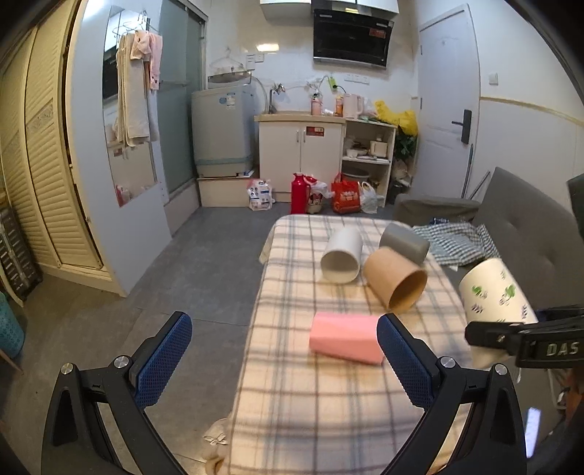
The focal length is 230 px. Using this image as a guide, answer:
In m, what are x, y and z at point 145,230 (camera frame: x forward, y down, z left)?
(1.174, -0.119, 0.830)

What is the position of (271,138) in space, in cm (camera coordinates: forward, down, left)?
(171.6, -93.4, 9.8)

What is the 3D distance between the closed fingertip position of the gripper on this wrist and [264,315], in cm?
21.5

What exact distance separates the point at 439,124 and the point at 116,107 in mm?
2239

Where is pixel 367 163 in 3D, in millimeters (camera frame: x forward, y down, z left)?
(1885, -815, -784)

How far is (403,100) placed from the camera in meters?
1.66

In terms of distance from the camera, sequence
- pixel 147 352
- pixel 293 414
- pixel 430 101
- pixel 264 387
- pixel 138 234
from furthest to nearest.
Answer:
pixel 430 101
pixel 138 234
pixel 264 387
pixel 293 414
pixel 147 352

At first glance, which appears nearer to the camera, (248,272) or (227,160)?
(248,272)

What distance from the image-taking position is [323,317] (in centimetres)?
27.0

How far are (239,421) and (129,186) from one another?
1.24 m

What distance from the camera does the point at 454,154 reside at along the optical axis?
117.9 cm

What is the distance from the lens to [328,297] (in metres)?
0.37

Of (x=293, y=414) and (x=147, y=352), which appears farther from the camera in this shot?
(x=293, y=414)

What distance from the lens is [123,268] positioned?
98.1 cm

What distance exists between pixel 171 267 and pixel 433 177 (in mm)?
2102

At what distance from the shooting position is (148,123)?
93.4 centimetres

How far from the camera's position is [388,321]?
0.307 feet

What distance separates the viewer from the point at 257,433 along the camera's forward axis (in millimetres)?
185

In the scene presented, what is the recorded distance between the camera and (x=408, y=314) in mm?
327

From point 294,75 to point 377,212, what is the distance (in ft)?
5.09

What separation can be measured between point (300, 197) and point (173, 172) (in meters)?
1.01

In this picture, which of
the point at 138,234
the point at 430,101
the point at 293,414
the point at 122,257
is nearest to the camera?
the point at 293,414

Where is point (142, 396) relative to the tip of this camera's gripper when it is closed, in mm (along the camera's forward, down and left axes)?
(-75, 17, 49)

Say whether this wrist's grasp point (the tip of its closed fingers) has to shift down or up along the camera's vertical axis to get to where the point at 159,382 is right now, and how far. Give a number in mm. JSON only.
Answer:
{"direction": "down", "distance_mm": 17}

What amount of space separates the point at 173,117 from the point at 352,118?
1.46 meters

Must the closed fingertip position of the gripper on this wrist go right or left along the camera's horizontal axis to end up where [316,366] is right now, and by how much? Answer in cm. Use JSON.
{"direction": "right", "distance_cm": 4.4}

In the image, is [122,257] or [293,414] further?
[122,257]
